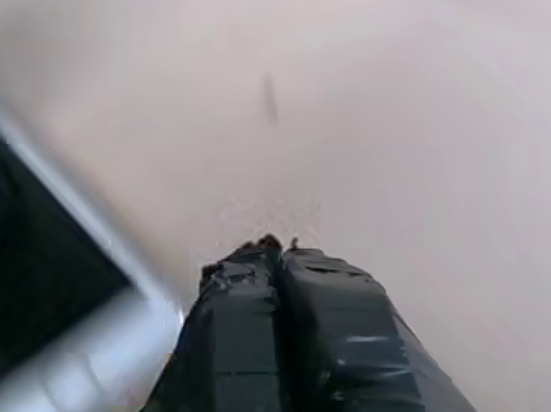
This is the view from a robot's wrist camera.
farther from lens, the surface at <103, 388> or the surface at <273, 118> - the surface at <273, 118>
the surface at <35, 368> observed depth - 5.6 inches
Distance (the surface at <273, 118>, the surface at <87, 389>) - 3.5 inches
closer one (the surface at <43, 228>, the surface at <87, 389>) - the surface at <87, 389>
the surface at <15, 138> distance from the surface at <43, 228> - 1.4 inches
the surface at <40, 110> depth from viewpoint - 7.5 inches
